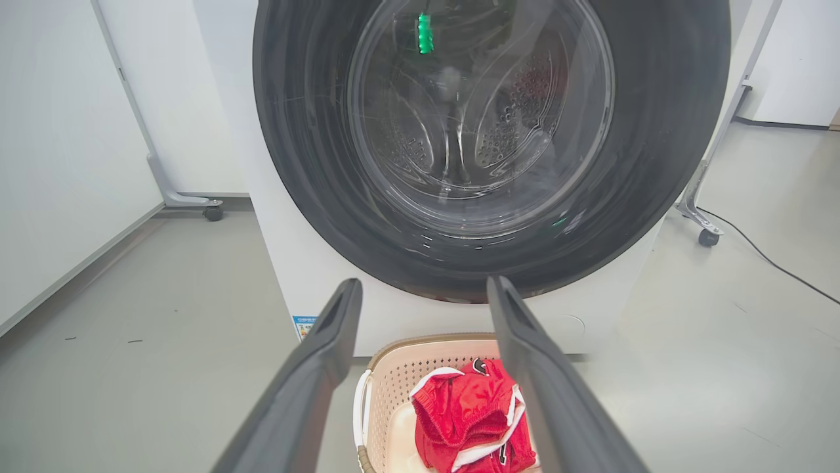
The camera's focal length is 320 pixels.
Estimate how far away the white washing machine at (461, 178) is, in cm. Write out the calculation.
Actual size ≈ 55.3 cm
Opposite edges: (246, 178), (688, 178)
Apparent size = 688 - 246 = 442 px
Depth = focal length * actual size / apparent size = 320 * 55.3 / 442 = 40.0 cm
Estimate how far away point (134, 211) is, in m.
0.991
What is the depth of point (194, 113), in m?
0.946
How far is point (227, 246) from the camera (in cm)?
96.2
